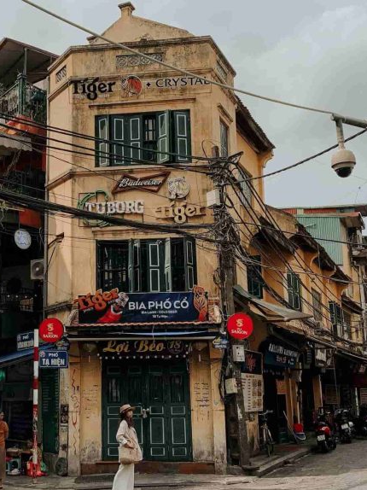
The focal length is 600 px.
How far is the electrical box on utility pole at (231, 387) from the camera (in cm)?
1429.7
